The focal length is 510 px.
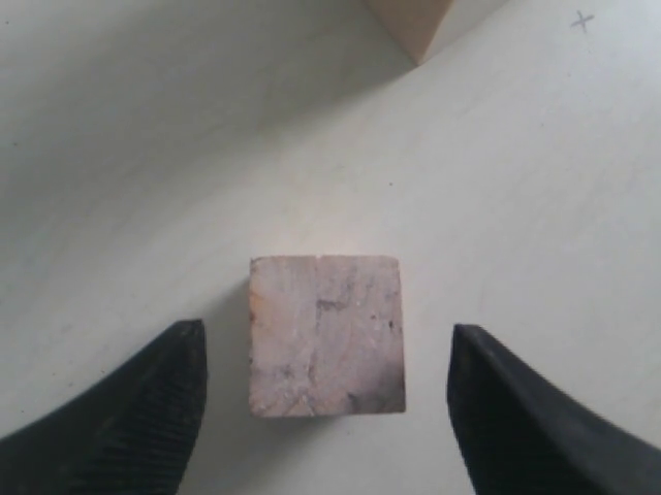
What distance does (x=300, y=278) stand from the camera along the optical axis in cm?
12.8

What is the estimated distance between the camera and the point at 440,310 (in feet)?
0.555

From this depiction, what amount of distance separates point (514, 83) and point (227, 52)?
0.103m

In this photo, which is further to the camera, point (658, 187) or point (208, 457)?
point (658, 187)

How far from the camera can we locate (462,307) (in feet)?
0.557

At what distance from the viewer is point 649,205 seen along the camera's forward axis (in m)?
0.180

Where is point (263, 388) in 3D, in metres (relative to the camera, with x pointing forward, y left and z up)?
(0.124, 0.016, -0.040)

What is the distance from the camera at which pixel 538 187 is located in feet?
0.584

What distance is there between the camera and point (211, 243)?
0.168 meters

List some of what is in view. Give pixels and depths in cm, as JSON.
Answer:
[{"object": "small pale cube", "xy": [327, 332], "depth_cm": 12.7}]

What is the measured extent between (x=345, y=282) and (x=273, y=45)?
96 millimetres

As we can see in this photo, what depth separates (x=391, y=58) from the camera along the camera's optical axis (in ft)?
0.597

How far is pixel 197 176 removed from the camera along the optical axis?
0.171 metres

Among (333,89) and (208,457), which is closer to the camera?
(208,457)

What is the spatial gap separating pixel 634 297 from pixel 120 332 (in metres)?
0.170

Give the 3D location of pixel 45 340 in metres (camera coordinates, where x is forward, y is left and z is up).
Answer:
(0.160, 0.088, -0.036)

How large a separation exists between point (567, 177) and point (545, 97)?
30 millimetres
